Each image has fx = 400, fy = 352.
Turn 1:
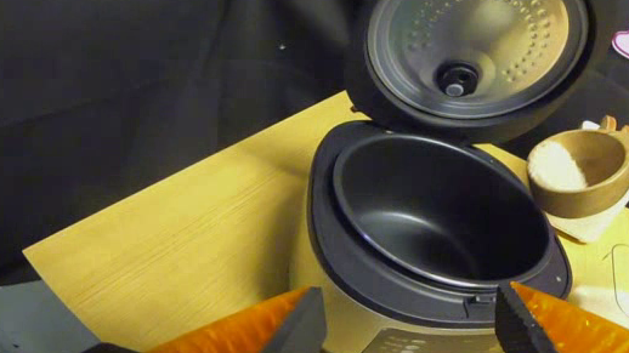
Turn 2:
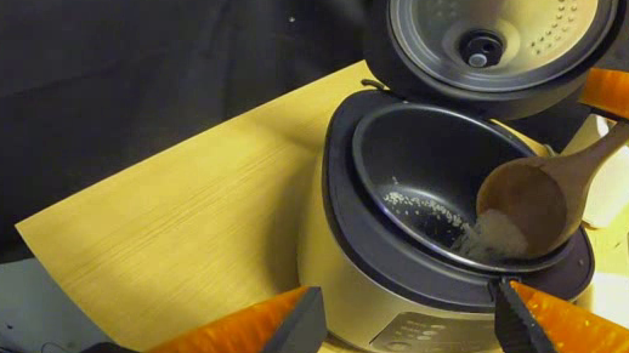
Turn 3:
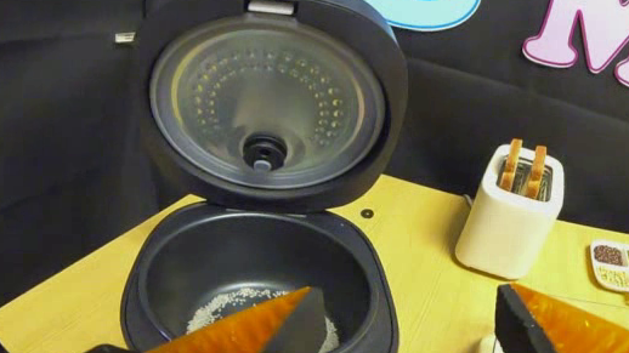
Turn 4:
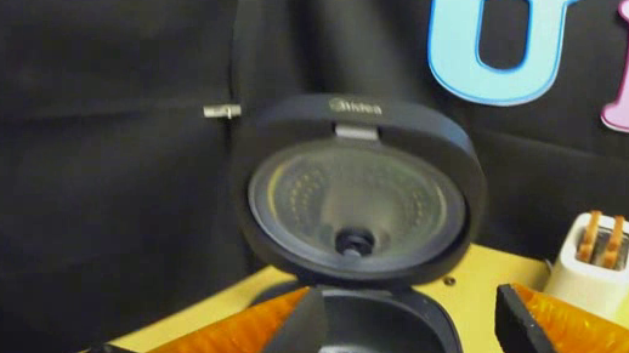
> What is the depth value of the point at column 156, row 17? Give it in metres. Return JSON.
{"answer_m": 0.785}
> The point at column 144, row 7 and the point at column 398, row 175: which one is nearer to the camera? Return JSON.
{"answer": "point at column 398, row 175"}
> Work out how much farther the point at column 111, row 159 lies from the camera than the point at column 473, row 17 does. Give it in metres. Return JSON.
{"answer_m": 0.127}
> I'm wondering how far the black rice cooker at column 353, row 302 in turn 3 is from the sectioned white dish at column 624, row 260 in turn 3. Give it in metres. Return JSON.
{"answer_m": 0.543}
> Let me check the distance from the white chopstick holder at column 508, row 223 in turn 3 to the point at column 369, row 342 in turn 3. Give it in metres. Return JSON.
{"answer_m": 0.313}
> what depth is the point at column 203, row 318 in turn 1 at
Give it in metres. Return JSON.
{"answer_m": 0.327}
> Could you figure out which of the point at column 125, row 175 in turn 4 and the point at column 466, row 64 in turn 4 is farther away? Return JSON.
{"answer": "point at column 125, row 175 in turn 4"}
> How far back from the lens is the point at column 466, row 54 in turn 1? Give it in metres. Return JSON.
{"answer_m": 0.324}
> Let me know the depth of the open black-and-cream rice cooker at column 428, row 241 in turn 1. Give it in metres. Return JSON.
{"answer_m": 0.411}
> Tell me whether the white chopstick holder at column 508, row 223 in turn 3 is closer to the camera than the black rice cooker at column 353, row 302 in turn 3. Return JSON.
{"answer": false}
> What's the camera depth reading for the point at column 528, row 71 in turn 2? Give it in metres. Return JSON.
{"answer_m": 0.322}
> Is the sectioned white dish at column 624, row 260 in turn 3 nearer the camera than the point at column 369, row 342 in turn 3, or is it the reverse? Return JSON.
{"answer": "point at column 369, row 342 in turn 3"}
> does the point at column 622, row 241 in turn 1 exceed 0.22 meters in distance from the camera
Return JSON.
{"answer": true}
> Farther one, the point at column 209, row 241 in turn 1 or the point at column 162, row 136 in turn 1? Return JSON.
{"answer": "point at column 162, row 136 in turn 1"}
